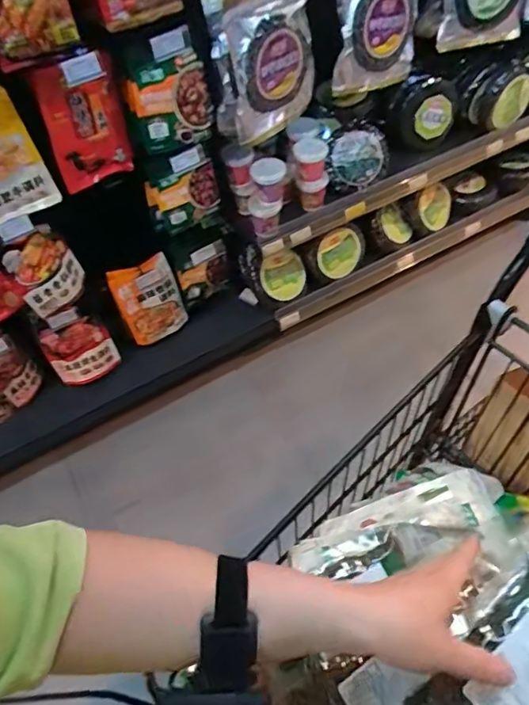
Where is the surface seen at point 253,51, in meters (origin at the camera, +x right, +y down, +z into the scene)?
(-0.026, -0.722, 1.269)

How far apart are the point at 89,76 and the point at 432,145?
134.5 centimetres

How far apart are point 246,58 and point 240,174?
33.0 centimetres

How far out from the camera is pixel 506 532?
0.578 m

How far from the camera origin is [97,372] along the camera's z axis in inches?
65.60

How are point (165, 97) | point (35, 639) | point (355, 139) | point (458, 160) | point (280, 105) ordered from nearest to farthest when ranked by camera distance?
1. point (35, 639)
2. point (165, 97)
3. point (280, 105)
4. point (355, 139)
5. point (458, 160)

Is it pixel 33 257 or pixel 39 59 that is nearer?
pixel 39 59

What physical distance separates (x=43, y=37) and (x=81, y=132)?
0.788 ft

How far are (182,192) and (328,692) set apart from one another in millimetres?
1271

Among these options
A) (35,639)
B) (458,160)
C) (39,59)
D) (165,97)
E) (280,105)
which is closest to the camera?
(35,639)

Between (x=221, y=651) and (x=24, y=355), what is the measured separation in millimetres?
1467

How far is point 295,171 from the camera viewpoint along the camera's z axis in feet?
5.299

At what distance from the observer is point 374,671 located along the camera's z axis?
45.8 centimetres

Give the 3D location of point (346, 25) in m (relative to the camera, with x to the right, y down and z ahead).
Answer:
(0.220, -0.875, 1.418)

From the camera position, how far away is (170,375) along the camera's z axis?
1.727m

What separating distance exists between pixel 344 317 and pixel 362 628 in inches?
69.64

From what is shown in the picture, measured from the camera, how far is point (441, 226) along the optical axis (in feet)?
6.809

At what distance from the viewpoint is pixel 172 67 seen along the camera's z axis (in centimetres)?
118.0

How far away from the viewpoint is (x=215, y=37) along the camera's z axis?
123.7cm

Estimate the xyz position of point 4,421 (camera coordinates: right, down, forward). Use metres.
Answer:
(-0.801, 0.213, 1.631)

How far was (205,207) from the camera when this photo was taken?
152.1 centimetres

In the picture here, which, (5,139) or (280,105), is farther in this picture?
(280,105)

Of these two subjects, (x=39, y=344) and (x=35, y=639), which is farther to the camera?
(x=39, y=344)
